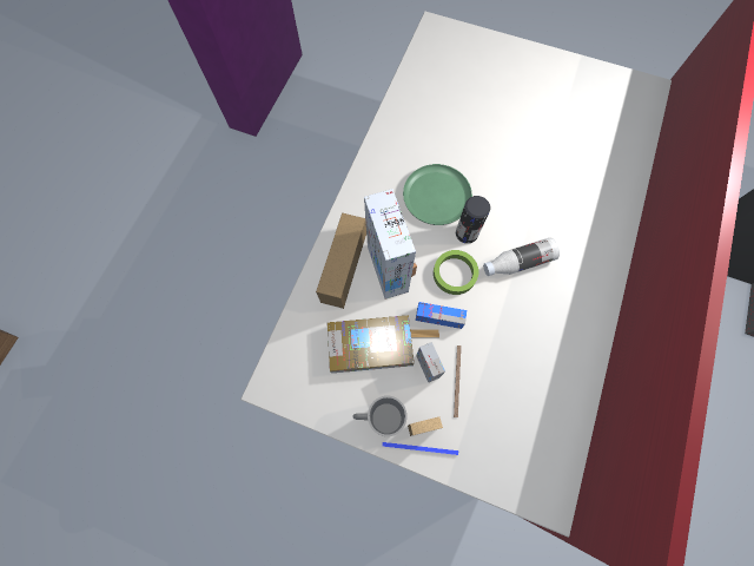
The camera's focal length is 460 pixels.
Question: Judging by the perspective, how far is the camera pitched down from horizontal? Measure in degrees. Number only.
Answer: 71

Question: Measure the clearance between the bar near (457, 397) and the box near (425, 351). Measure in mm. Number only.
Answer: 33

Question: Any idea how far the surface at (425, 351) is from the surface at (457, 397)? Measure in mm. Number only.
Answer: 140

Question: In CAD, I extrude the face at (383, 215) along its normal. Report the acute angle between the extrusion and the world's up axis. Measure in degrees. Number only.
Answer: 0

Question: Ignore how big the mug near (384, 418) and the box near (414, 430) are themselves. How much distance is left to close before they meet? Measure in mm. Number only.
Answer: 8

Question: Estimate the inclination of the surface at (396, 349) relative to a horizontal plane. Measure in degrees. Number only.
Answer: 0

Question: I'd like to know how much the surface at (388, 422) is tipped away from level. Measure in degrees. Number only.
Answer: 0

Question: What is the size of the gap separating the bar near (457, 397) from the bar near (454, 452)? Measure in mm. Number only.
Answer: 63

